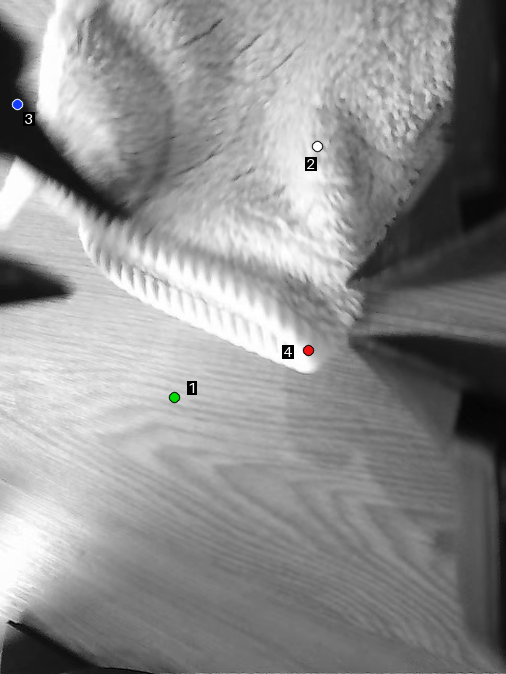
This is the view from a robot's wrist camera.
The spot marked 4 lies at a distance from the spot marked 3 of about 11.4 centimeters.
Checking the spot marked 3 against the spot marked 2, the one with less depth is the spot marked 3.
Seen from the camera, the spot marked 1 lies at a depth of 23.4 centimeters.
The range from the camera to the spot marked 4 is 17.2 centimeters.
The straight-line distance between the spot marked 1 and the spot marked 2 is 13.4 centimeters.
